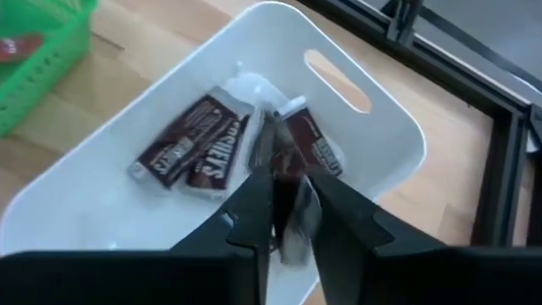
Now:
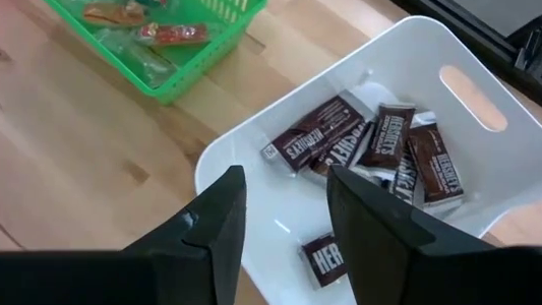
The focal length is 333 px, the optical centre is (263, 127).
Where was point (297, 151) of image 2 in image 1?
[167, 165]
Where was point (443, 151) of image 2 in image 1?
[320, 136]
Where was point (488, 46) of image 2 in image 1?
[361, 19]
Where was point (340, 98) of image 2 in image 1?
[210, 97]
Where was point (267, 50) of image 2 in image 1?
[127, 53]
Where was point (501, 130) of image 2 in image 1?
[368, 111]
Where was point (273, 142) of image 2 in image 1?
[138, 159]
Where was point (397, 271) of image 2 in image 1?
on the gripper
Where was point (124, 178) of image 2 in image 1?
out of view
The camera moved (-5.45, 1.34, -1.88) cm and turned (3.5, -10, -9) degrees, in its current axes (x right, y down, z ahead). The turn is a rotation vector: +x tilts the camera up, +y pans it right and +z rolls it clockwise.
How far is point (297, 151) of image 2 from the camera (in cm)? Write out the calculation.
Match in image 1: (167, 165)
Lens distortion: small
Corrected for the turn = (167, 165) rotated by (-3.5, 10, 9) degrees = (221, 173)
Disparity in x = 221 - 297 = -76 px
Pixels from centre = 221 - 263 = -42 px
Depth = (focal length * move right - pixels from centre * move ahead) / disparity = (333 * (-5.45) - (-42) * (-1.88)) / (-76) = (-1814.85 - 78.96) / (-76) = -1893.81 / (-76) = 24.9 cm
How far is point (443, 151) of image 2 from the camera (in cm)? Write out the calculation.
Match in image 1: (320, 136)
Lens distortion: small
Corrected for the turn = (320, 136) rotated by (-3.5, 10, 9) degrees = (379, 171)
Disparity in x = 379 - 443 = -64 px
Pixels from centre = 379 - 263 = 116 px
Depth = (focal length * move right - pixels from centre * move ahead) / disparity = (333 * (-5.45) - 116 * (-1.88)) / (-64) = (-1814.85 - (-218.08)) / (-64) = -1596.77 / (-64) = 24.9 cm
